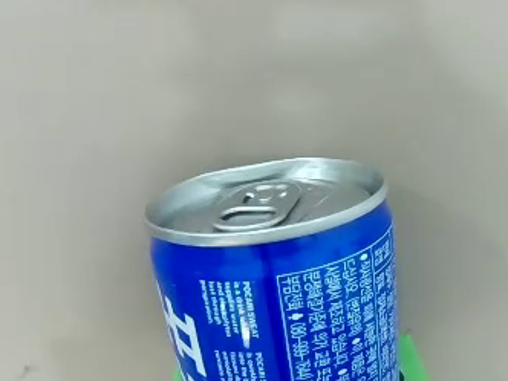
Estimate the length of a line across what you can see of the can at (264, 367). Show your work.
Physical size ≈ 4.4 cm
Endpoints: (182, 380), (395, 348)
Size in pixels = √((395 - 182)² + (380 - 348)²) = 215 px
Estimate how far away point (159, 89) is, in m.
0.132
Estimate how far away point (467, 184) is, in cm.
13.7
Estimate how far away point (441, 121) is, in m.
0.132
